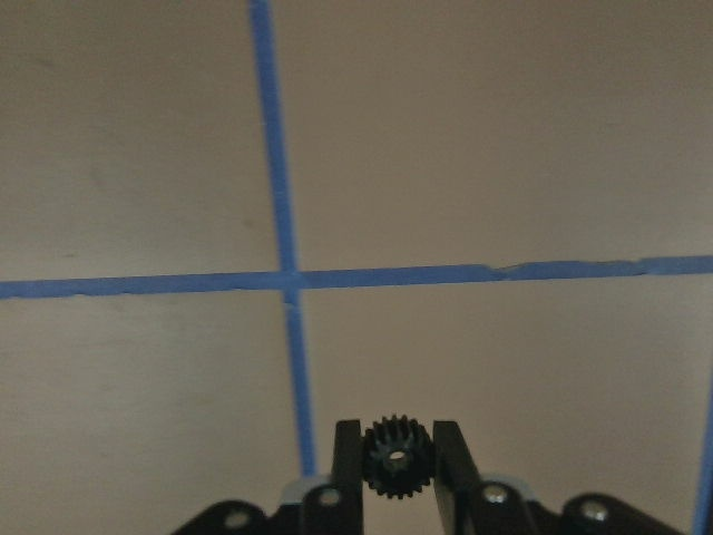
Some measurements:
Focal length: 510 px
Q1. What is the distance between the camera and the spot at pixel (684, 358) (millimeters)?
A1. 293 millimeters

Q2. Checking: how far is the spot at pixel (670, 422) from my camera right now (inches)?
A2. 12.0 inches

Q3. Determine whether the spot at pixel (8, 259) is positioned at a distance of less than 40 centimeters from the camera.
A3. yes

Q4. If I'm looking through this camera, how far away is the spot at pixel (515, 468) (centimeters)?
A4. 31.1 centimeters

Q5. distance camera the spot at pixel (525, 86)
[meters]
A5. 0.255 meters

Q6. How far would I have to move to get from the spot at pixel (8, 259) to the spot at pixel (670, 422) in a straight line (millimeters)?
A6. 387 millimeters

